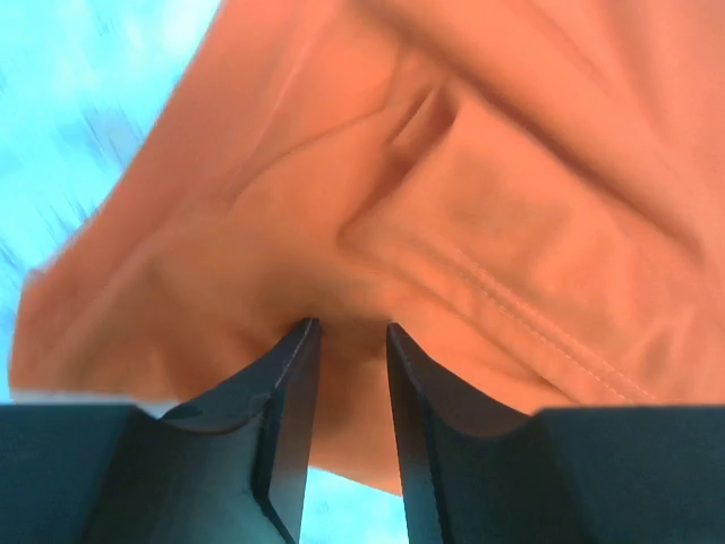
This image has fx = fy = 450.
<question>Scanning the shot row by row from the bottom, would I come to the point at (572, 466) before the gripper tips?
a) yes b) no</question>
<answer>a</answer>
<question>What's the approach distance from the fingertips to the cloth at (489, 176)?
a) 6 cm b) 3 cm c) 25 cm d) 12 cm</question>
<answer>b</answer>
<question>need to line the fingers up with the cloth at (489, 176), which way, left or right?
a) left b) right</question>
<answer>b</answer>
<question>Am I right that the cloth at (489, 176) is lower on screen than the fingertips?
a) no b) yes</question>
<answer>a</answer>
